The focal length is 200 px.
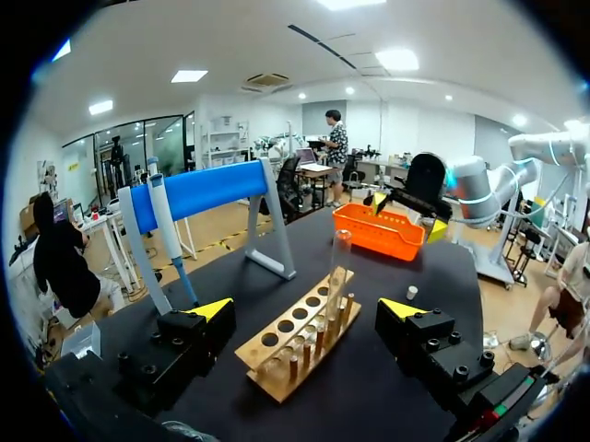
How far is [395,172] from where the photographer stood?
11.389 feet

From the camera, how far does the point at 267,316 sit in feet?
1.148

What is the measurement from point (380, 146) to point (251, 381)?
5.551 m

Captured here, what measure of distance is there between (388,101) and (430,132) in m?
1.318

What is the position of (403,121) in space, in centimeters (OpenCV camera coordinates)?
(249.6, -278.3, 393.8)

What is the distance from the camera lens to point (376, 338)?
0.977 feet

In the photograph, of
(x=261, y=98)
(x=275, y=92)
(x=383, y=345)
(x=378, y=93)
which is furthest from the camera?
(x=261, y=98)

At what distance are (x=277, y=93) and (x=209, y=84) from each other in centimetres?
182.5

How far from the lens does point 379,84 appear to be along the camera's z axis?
2.990 metres

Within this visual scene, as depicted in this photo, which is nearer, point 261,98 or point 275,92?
point 275,92

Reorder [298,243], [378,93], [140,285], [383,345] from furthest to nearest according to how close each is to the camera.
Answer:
[378,93] → [140,285] → [298,243] → [383,345]

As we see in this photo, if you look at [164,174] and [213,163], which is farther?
[164,174]

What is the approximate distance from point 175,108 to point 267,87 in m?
2.740

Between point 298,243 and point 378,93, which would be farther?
point 378,93

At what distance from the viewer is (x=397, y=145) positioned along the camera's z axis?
14.109 feet

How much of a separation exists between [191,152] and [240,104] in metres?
1.980

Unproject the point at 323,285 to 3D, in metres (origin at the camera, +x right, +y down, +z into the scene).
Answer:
(0.030, 0.091, 0.312)

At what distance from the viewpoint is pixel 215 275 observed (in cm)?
45.1

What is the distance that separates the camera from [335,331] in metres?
0.296

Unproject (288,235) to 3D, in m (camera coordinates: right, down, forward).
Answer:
(-0.056, 0.016, 0.663)

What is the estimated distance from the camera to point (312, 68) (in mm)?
2713

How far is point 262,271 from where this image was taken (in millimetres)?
480

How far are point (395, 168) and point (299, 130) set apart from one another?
149.34 inches
